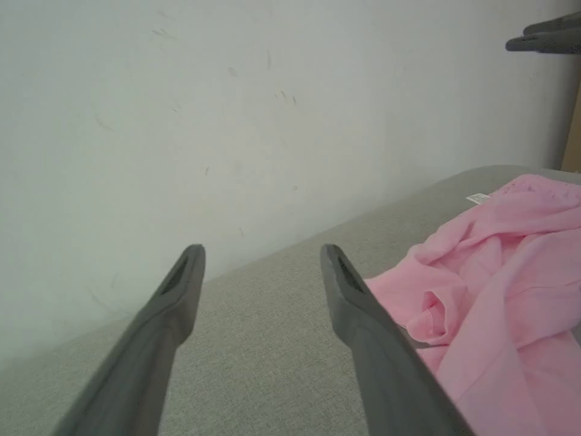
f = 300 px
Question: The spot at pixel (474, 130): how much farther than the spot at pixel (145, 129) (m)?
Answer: 0.318 m

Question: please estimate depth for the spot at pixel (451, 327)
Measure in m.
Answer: 0.224 m

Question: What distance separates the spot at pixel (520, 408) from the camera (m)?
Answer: 0.178 m

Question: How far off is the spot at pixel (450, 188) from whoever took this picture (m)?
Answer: 0.522 m

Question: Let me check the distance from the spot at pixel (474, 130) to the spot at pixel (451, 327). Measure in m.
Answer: 0.671 m

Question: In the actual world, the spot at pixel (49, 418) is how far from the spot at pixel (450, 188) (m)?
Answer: 0.606 m

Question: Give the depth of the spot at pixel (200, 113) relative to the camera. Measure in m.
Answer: 0.437 m

